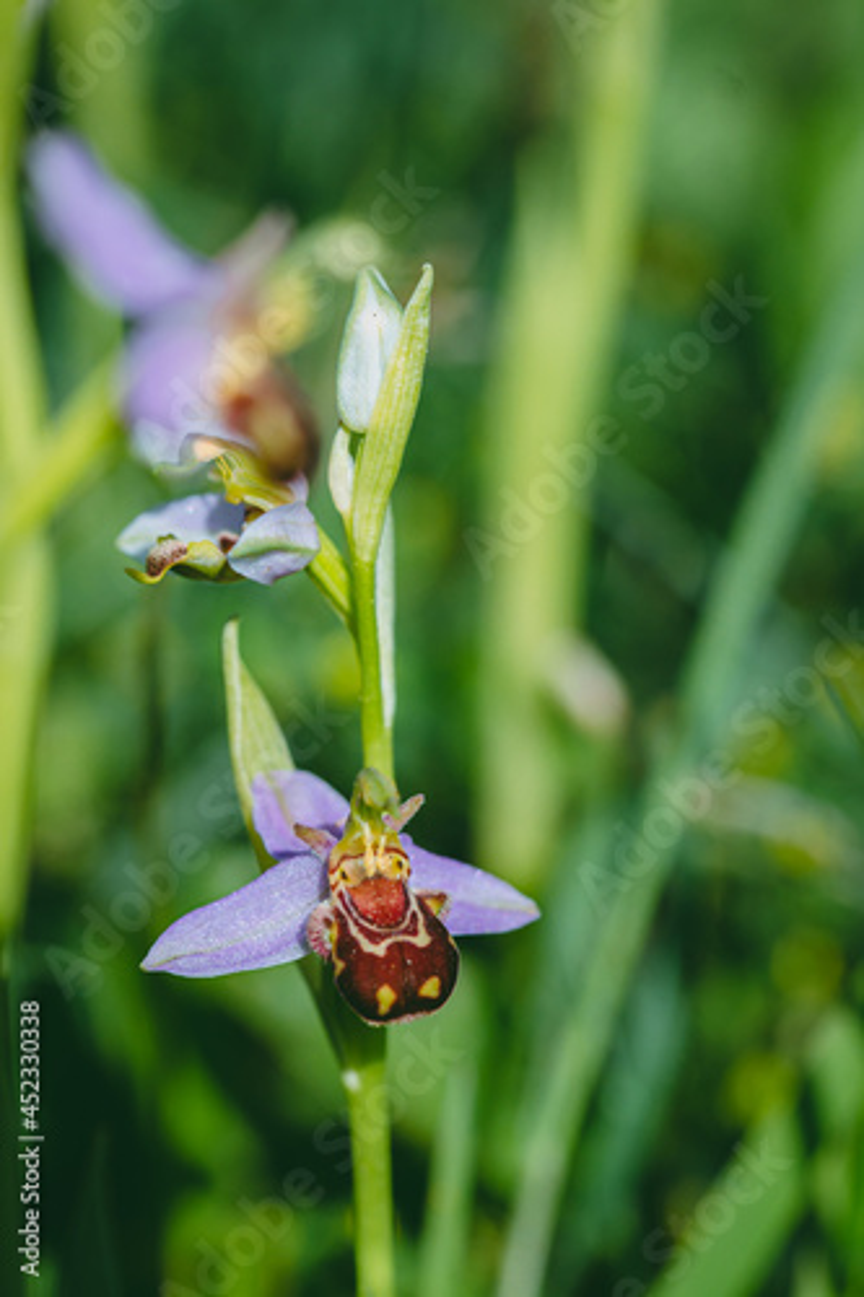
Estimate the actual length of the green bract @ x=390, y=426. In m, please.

0.020m

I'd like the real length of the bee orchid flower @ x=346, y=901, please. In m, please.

0.026m

